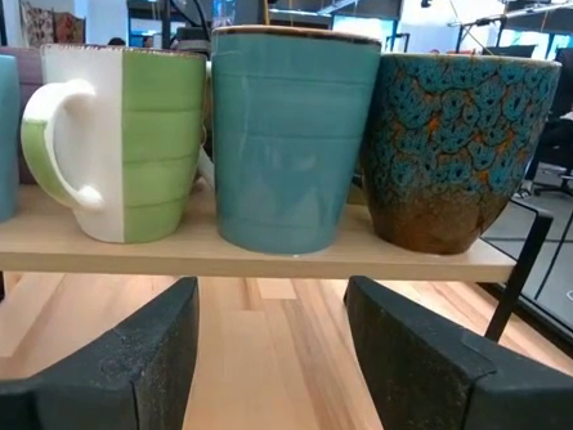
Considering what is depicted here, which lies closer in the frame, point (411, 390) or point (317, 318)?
point (411, 390)

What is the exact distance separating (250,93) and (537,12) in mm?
4798

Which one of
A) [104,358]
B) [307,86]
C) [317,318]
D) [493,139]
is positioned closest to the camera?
[104,358]

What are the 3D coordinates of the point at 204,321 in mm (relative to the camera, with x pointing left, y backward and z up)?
(82, -406, -106)

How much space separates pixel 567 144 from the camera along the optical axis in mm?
3362

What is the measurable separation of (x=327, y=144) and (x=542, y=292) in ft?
8.458

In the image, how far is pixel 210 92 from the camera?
0.244 metres

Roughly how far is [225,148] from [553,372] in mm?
194

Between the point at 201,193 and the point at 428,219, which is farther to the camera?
the point at 201,193

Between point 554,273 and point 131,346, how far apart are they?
304.9 cm

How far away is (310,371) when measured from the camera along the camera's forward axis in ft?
1.176

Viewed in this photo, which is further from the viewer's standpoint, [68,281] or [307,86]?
[68,281]

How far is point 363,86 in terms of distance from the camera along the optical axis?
0.220m

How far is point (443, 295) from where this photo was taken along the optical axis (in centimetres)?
52.3

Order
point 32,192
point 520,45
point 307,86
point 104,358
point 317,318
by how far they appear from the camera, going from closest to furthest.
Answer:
point 104,358, point 307,86, point 32,192, point 317,318, point 520,45

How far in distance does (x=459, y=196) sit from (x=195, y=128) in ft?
0.503

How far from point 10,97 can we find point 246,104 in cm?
14.0

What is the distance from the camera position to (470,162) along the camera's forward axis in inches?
9.24

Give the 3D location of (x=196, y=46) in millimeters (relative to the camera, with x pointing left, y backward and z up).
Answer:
(120, -543, 222)

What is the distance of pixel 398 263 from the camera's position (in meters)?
0.259

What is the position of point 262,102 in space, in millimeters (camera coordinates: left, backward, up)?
(13, -211, 57)

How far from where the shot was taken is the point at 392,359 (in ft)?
0.277

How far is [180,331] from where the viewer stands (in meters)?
0.080
